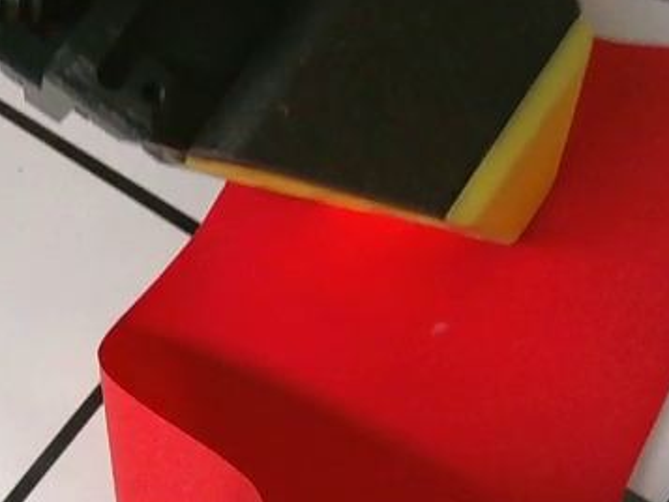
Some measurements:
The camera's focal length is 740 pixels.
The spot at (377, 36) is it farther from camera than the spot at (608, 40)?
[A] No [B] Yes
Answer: [A]
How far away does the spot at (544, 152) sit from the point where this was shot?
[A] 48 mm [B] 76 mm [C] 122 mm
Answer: [C]
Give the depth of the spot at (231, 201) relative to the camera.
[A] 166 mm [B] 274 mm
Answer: [A]
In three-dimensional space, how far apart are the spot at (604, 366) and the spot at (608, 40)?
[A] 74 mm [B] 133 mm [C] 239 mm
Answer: [A]
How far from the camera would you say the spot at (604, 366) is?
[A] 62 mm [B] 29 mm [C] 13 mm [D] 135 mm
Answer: [D]
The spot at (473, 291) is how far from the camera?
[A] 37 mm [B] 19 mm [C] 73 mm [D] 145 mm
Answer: [D]
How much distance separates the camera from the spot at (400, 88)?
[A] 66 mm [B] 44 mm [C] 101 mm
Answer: [C]
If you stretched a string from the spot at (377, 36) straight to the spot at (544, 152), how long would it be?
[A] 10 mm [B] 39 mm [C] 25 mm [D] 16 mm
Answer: [B]
